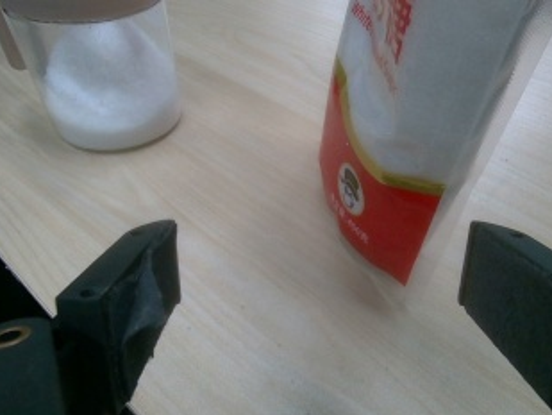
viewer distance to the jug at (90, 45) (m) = 0.187
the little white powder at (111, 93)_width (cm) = 7.1
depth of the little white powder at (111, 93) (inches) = 8.2
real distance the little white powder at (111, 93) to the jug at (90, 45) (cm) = 2.7
